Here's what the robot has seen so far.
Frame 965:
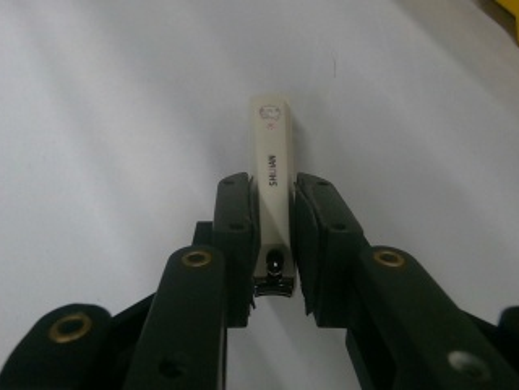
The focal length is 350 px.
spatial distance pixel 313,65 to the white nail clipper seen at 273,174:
7.9 cm
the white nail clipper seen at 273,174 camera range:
9.8 cm
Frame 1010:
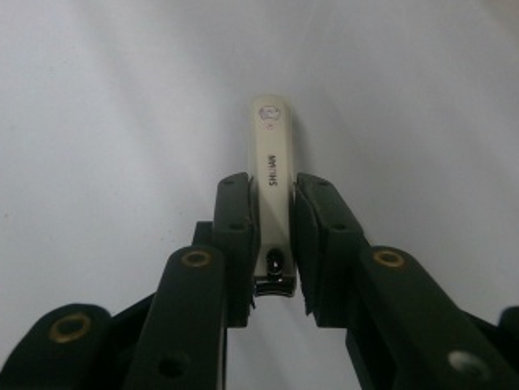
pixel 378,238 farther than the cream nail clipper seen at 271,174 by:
3.6 cm
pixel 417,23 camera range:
15.4 cm
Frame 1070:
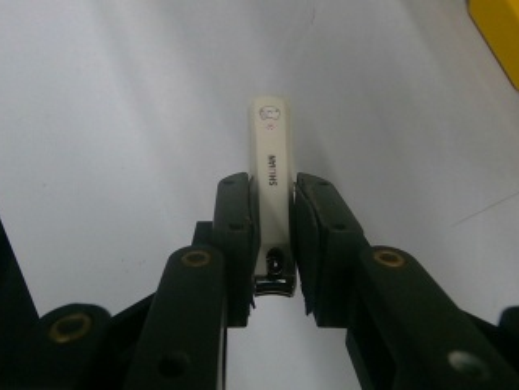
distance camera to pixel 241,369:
17.5 cm
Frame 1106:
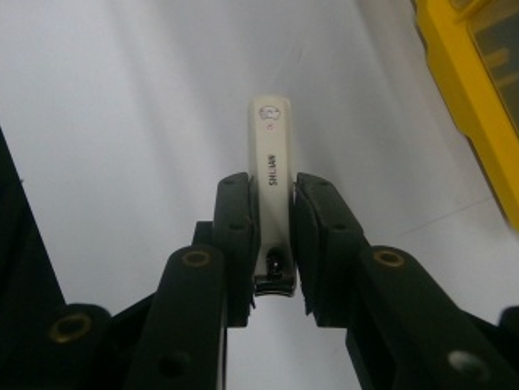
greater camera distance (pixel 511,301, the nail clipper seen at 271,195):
pixel 511,301
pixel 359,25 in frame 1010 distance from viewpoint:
15.4 cm
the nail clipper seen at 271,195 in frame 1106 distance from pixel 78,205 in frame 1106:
17.2 cm
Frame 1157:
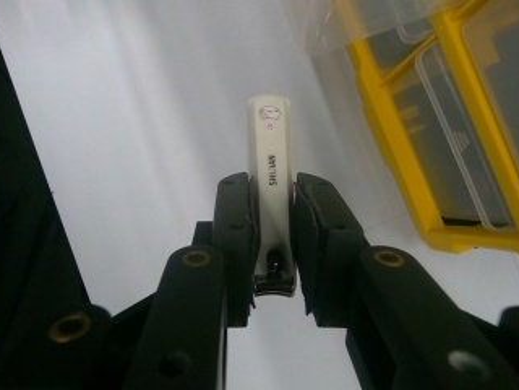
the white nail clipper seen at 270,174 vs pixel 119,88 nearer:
the white nail clipper seen at 270,174
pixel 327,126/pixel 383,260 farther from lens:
pixel 327,126
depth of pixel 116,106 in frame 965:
14.5 cm
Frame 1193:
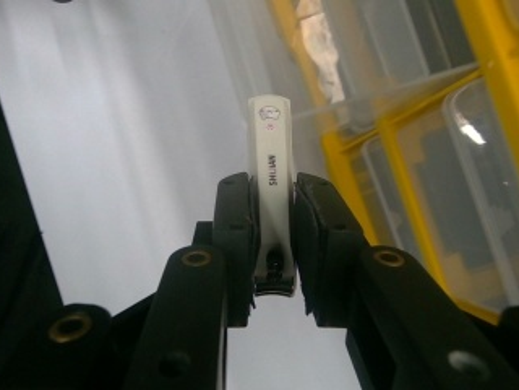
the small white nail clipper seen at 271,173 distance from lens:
10.1 cm
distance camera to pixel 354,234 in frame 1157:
7.8 cm
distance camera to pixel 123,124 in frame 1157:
29.5 cm
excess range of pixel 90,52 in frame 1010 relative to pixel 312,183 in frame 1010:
5.2 cm
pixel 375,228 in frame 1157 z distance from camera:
30.3 cm
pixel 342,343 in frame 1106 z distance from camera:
22.3 cm
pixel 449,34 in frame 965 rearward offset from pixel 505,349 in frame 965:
10.3 cm
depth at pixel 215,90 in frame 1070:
18.9 cm
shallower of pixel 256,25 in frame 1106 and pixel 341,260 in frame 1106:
pixel 341,260 in frame 1106
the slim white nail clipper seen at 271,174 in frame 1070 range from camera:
9.9 cm
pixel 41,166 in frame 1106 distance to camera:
22.1 cm
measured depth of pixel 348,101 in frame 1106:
23.0 cm
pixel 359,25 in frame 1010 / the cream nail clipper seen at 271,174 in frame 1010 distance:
9.6 cm
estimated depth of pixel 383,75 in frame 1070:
19.0 cm
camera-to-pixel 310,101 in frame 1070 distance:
18.9 cm
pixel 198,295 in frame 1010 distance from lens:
6.1 cm
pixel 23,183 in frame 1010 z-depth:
13.8 cm
